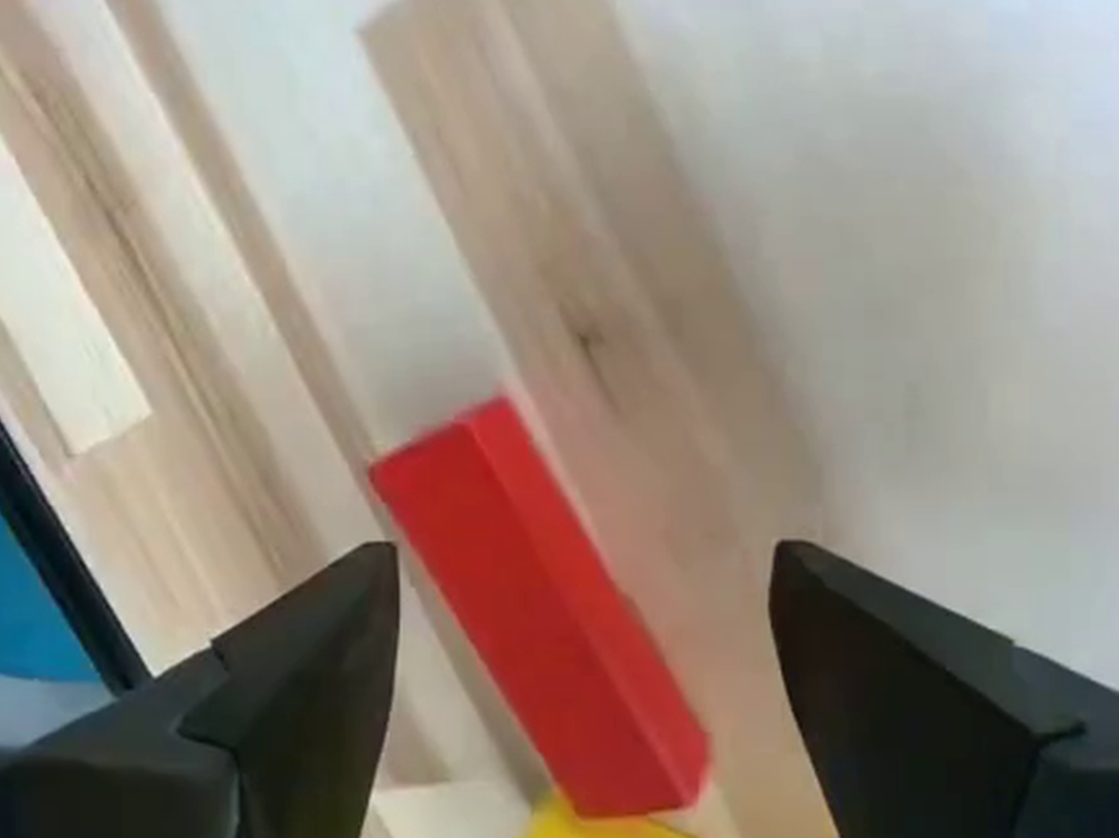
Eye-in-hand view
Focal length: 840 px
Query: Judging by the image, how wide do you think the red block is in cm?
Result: 2.5 cm
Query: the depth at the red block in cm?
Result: 12.8 cm
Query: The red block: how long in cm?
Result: 7.2 cm
